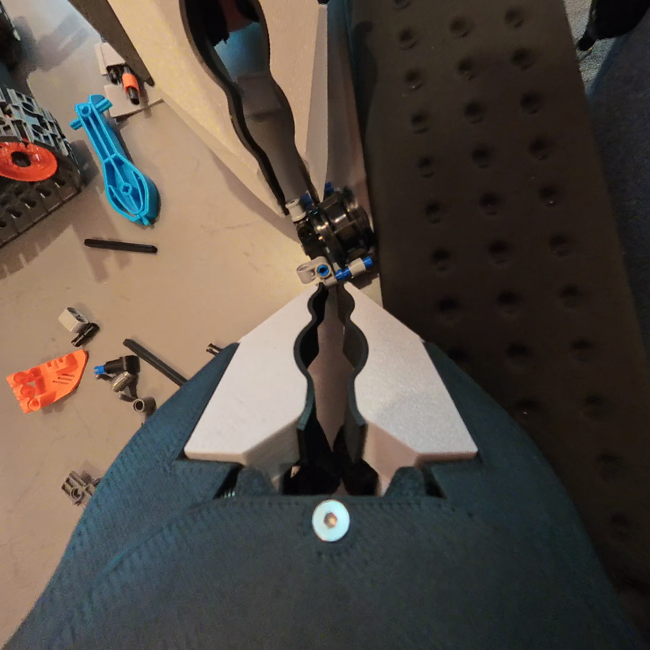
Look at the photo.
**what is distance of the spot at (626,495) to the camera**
About 10.7 cm

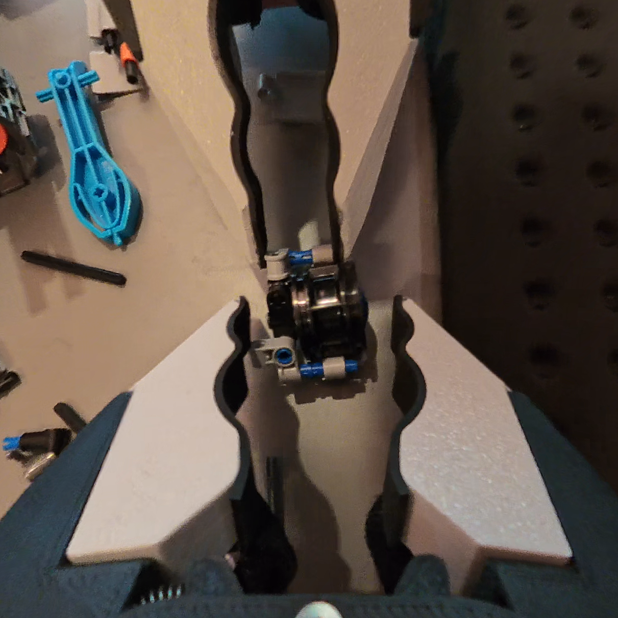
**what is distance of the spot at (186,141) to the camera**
About 12.4 cm

